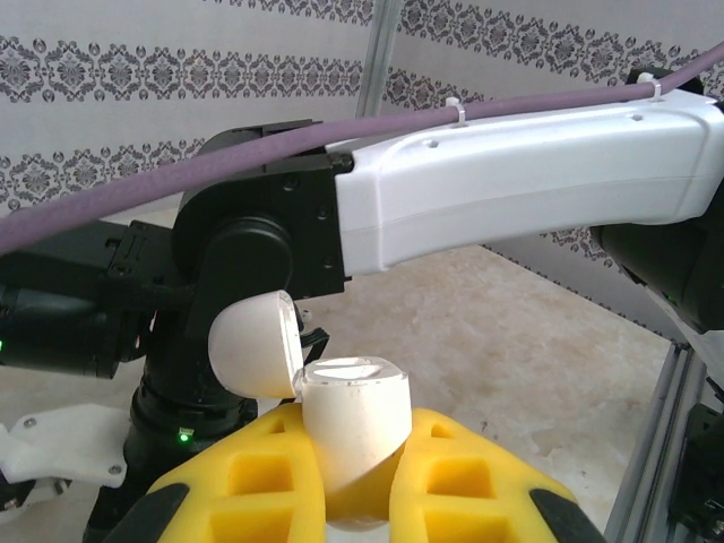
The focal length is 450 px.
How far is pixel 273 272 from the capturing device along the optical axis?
0.541 ft

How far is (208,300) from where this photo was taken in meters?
0.167

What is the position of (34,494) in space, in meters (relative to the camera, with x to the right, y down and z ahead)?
(-0.165, 0.114, 0.227)

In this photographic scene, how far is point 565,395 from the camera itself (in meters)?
0.520

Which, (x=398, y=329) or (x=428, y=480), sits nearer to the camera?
(x=428, y=480)

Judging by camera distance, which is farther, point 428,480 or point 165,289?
point 165,289

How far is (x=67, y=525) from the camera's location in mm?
308

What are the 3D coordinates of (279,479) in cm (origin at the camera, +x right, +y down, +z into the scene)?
(-1.2, 3.3, 7.2)

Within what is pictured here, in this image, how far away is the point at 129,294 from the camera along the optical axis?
0.604 ft

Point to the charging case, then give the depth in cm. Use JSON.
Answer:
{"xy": [358, 419], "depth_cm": 7.5}

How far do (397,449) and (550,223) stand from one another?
0.526 feet

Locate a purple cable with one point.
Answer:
[339, 130]

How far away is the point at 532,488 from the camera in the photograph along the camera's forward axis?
2.52 inches

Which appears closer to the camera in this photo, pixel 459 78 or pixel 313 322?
pixel 313 322

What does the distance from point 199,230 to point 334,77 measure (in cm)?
80.9

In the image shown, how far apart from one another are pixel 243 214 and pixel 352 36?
833 mm

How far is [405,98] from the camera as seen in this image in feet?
3.028

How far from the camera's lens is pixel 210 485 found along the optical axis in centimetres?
6.4

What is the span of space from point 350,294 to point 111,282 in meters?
0.443
